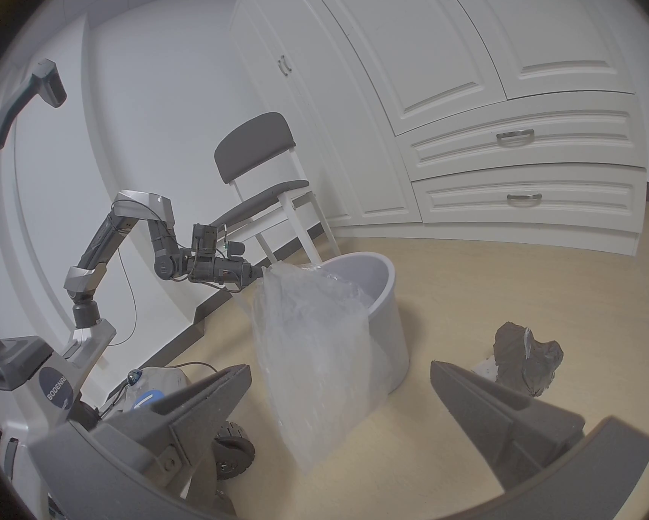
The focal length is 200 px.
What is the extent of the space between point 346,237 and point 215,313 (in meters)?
1.016

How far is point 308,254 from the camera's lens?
1.898 feet

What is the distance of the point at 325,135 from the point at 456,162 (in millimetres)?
642

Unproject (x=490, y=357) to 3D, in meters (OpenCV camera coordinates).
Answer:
(0.286, 0.168, 0.246)

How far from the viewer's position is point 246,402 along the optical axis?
461 mm

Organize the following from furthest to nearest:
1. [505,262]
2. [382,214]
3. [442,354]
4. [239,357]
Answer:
[382,214], [239,357], [505,262], [442,354]

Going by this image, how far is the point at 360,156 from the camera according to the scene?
812mm

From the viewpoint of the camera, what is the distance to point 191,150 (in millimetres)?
1080

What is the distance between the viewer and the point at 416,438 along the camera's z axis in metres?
0.231

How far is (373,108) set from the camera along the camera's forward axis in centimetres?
62.2

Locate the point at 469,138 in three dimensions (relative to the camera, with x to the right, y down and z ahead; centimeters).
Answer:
(42.3, -36.7, 43.7)

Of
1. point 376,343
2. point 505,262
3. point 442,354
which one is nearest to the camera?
point 376,343

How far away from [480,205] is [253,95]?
1648 millimetres

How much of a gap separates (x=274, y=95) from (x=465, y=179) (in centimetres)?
112.5

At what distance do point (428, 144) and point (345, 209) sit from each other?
0.617 m

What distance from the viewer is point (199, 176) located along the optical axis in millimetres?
1131

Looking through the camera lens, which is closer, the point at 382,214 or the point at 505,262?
the point at 505,262

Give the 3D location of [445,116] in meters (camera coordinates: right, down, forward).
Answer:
(0.360, -0.444, 0.455)

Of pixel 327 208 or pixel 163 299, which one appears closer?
pixel 163 299

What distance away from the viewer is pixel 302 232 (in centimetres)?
55.6

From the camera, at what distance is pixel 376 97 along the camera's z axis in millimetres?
583

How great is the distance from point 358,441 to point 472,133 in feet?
2.663

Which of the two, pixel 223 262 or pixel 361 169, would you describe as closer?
pixel 223 262
